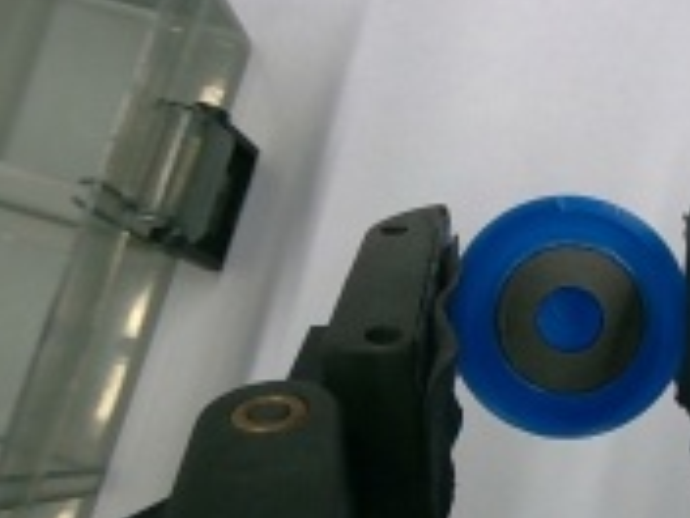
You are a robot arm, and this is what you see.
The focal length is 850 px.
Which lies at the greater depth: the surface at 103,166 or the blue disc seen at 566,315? the surface at 103,166
